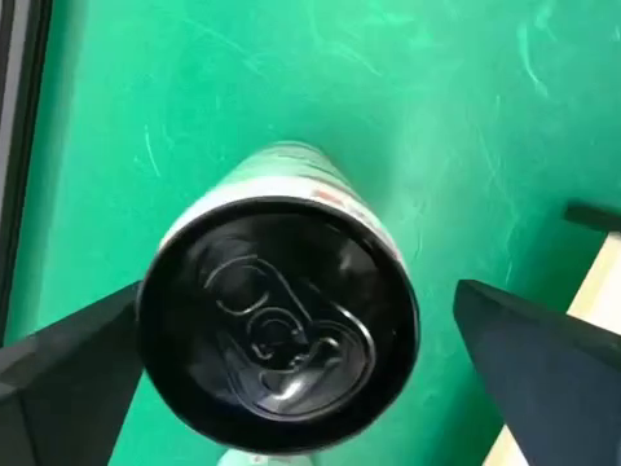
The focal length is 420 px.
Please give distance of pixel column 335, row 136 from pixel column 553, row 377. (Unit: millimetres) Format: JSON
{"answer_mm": 168}

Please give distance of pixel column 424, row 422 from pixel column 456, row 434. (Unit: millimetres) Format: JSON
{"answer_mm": 22}

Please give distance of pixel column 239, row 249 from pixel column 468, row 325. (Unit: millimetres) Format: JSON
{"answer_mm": 59}

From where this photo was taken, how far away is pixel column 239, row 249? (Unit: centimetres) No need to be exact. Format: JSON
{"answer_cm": 9}

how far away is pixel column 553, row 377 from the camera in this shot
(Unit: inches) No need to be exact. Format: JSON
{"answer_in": 3}

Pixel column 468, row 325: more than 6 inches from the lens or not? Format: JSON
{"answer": false}

